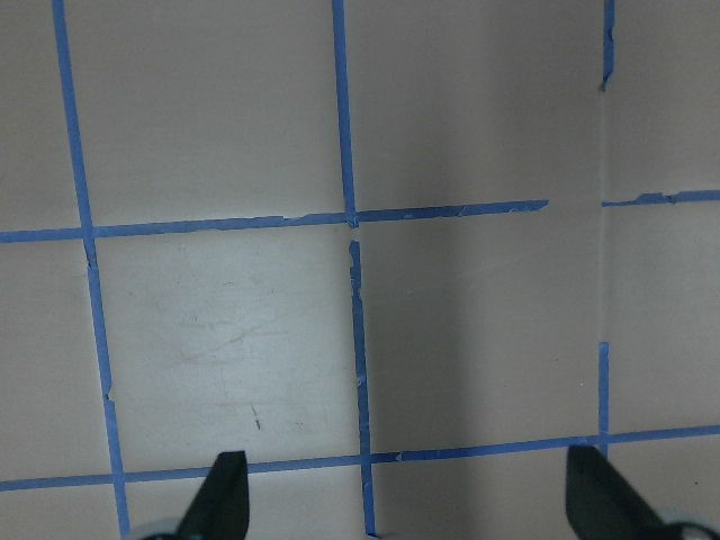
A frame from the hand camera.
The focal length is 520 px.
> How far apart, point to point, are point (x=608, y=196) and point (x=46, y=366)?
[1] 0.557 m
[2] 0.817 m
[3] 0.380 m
1
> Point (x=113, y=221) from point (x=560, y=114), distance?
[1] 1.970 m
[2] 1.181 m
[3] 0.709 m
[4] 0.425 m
4
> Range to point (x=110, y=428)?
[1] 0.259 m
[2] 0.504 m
2
